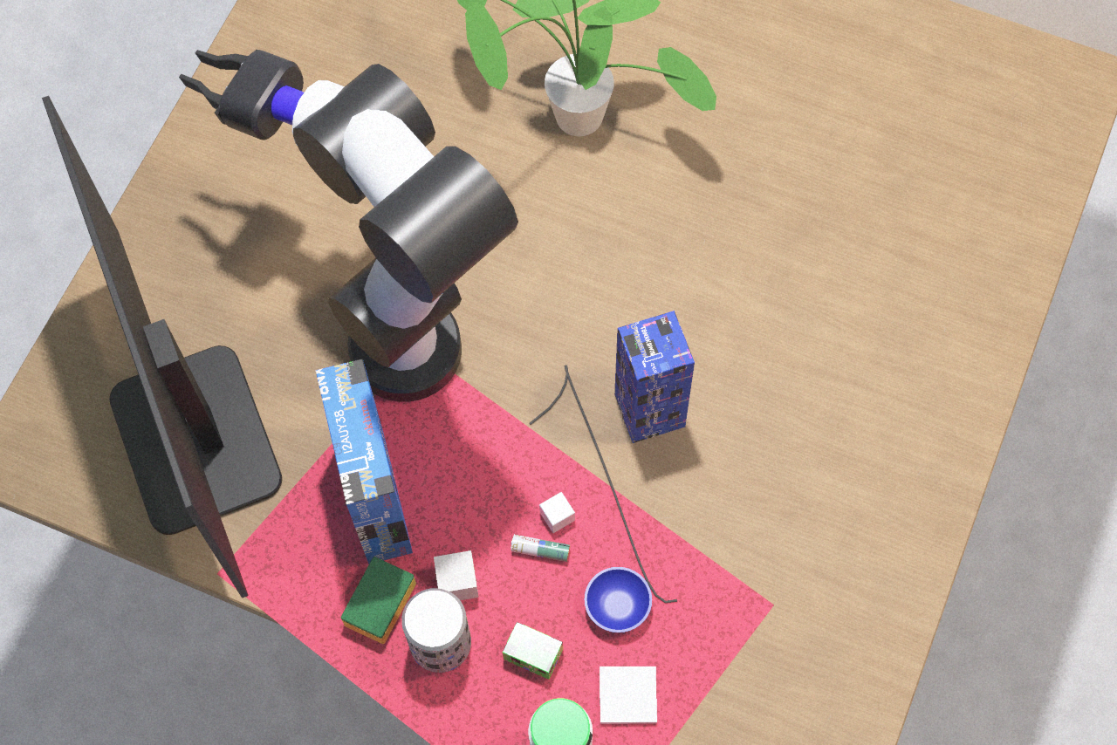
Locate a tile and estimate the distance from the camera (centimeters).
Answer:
(627,695), 208.6 centimeters

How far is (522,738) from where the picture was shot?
2.077m

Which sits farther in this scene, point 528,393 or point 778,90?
point 778,90

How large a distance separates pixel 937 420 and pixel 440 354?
0.632m

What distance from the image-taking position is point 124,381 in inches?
88.73

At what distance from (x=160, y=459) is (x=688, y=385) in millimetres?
667

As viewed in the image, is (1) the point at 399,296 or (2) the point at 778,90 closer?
(1) the point at 399,296

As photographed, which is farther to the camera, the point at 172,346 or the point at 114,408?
the point at 114,408

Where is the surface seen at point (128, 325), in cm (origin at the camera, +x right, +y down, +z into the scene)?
(-44.2, -4.8, 182.3)

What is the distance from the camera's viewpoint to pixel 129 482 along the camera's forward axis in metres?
2.210

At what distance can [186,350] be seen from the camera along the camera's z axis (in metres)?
2.281

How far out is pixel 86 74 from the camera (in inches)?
134.38

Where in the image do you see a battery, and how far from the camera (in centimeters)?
(540, 548), 214.8 centimeters

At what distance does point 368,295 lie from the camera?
205.3 centimetres

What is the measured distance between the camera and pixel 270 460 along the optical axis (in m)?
2.209

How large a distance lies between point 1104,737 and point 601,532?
1.166 metres

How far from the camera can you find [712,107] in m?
2.221

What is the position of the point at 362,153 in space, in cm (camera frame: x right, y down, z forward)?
(-20.9, -23.3, 188.7)

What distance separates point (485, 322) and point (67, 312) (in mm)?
544
